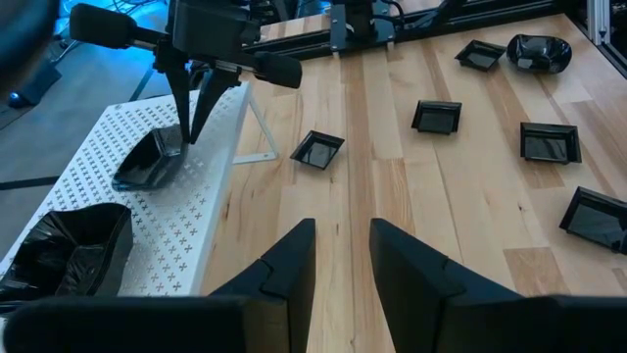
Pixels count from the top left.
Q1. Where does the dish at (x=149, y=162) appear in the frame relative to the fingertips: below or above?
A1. Above.

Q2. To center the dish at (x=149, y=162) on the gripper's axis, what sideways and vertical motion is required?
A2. Left: 17.9 centimeters and down: 3.7 centimeters.

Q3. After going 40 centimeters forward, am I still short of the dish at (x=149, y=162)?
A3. No.

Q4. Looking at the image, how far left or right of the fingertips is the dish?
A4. Left: 17.9 centimeters.

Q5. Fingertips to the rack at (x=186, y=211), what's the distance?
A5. Approximately 22.6 centimeters.

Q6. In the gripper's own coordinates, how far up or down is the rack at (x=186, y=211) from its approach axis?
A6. Down: 7.2 centimeters.

